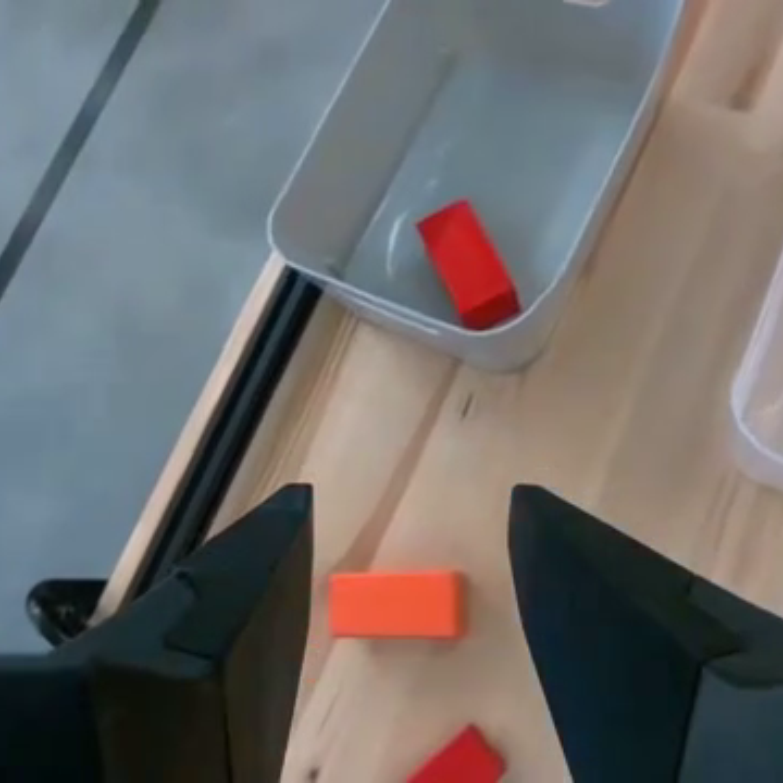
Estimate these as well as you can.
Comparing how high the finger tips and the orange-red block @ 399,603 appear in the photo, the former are higher.
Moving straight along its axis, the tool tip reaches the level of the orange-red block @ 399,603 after 17.7 centimetres.
